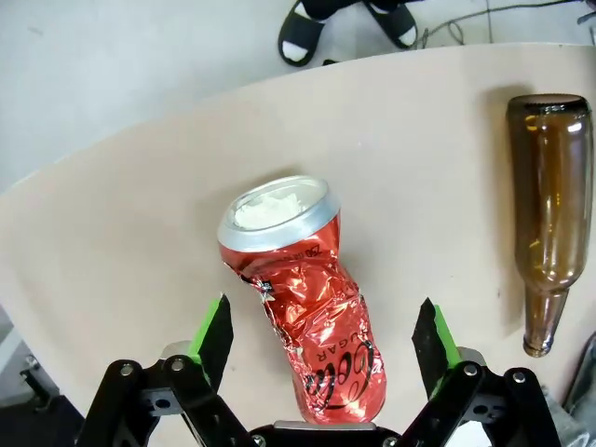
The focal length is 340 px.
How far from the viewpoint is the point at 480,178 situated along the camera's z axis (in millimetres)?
180

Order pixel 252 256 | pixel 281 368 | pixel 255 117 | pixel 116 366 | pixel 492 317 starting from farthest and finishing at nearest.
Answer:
pixel 492 317 → pixel 281 368 → pixel 255 117 → pixel 252 256 → pixel 116 366

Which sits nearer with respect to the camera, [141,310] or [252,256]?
[252,256]

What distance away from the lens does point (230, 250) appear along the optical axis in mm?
124

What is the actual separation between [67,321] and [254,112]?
0.524 ft

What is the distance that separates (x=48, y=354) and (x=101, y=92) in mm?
939

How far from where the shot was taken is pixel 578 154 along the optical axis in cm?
12.7

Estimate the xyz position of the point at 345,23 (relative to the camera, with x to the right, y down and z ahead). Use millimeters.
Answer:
(146, -629, 902)

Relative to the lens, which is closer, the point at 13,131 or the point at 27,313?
the point at 27,313

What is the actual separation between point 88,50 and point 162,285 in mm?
1009

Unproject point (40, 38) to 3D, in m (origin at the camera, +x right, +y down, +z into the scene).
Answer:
(-0.799, -0.589, 0.703)

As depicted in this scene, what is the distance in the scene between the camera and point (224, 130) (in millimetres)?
147

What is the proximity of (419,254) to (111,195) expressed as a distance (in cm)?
16.9

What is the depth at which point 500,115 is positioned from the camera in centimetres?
16.9

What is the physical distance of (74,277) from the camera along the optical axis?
0.507 ft

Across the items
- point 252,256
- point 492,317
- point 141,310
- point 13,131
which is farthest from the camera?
point 13,131

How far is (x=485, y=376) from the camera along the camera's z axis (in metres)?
0.095

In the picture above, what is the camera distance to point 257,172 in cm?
15.6

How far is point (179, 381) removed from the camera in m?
0.094

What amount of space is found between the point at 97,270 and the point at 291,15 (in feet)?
3.119

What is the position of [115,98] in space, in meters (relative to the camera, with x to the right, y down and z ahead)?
(-0.545, -0.390, 0.859)

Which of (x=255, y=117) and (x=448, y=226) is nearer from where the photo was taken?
(x=255, y=117)

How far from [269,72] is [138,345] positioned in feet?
2.995
